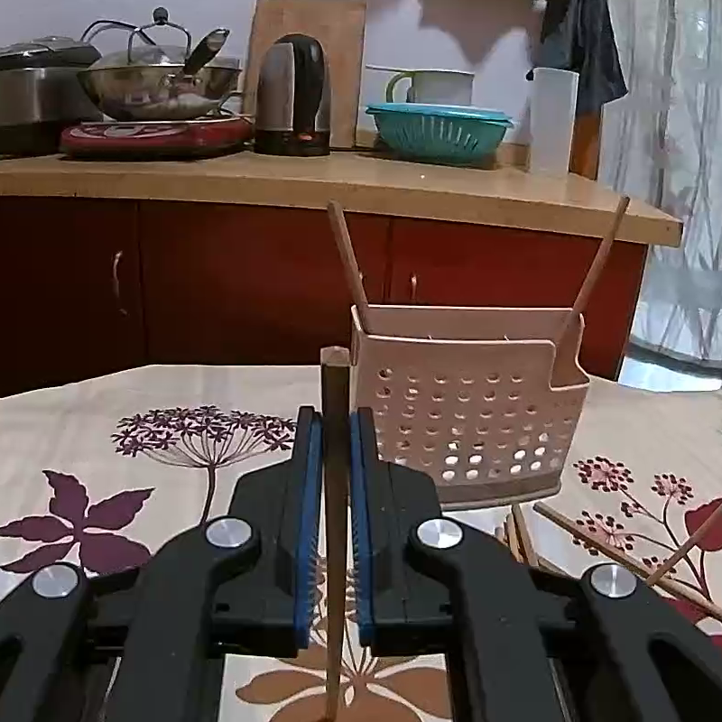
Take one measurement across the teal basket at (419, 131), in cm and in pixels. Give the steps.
True span ≈ 23.6 cm
Opposite edges: (377, 128), (502, 138)
Span in the image = √((502 - 377)² + (138 - 128)²) = 125 px
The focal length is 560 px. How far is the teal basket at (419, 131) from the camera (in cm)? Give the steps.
Depth = focal length × true span / span in the image = 560 × 23.6 / 125 = 105.7 cm
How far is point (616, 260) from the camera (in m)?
0.708
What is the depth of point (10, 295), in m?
0.839
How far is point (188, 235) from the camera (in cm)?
76.7
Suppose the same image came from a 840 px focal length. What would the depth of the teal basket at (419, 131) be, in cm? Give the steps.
Depth = focal length × true span / span in the image = 840 × 23.6 / 125 = 158.6 cm
